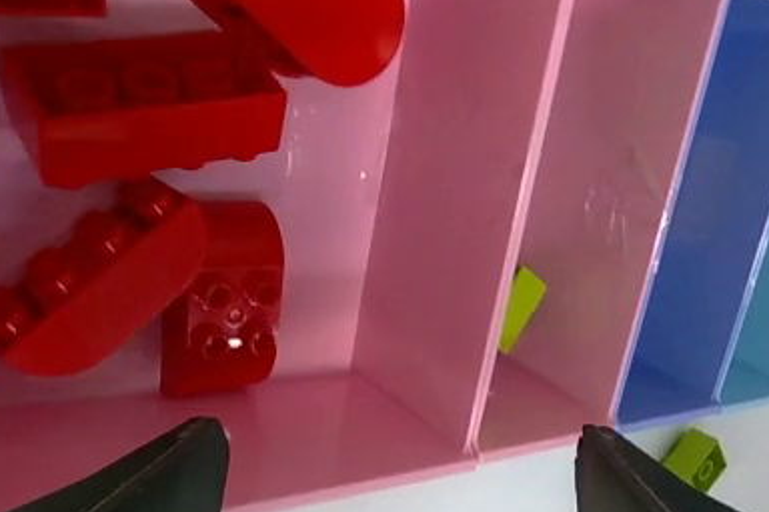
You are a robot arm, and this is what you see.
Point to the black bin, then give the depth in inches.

Can't see any black bin.

how far from the wide pink bin at 321,413 are the gripper tips right now
A rough figure will do.

Around 5 inches.

Give a pixel on a narrower pink bin, and its distance along the optical axis in inches.

601,207, 12 inches

Does the end effector need a leftward or rightward shift to align with the blue bin at 723,207?

Right.

